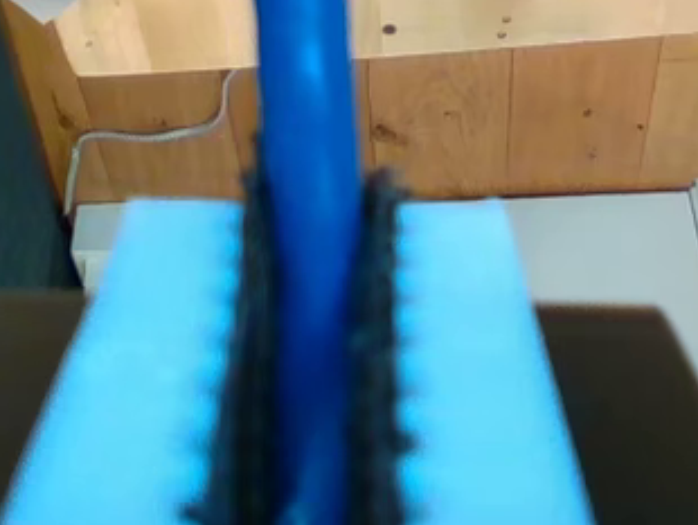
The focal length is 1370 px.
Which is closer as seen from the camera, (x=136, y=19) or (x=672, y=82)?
(x=136, y=19)

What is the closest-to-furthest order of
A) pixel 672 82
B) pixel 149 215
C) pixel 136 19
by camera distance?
pixel 149 215 → pixel 136 19 → pixel 672 82

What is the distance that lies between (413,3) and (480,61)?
3.915 feet

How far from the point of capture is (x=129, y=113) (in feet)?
6.48

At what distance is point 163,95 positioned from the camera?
76.61 inches

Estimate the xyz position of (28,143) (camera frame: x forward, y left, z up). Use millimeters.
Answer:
(1808, 422, 157)

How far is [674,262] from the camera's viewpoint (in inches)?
81.82

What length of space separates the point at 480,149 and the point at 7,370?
200.3 cm

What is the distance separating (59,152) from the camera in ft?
6.70

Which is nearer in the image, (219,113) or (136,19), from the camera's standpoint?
(136,19)

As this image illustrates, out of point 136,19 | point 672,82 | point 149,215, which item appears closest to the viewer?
point 149,215

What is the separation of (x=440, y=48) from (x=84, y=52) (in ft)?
0.65

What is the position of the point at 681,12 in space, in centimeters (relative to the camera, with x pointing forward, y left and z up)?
(75.8, -18.3, 13.8)

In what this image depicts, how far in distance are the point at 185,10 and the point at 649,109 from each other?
1369mm

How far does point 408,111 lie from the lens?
2.00m

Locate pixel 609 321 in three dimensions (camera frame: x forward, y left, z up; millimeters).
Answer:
(98, -19, -4)

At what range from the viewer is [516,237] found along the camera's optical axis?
2.12m

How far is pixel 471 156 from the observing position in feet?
6.85

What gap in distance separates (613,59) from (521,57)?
0.13 metres

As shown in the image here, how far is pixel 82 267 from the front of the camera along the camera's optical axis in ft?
6.82

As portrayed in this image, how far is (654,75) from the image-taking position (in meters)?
1.93

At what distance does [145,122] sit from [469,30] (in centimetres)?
128.7
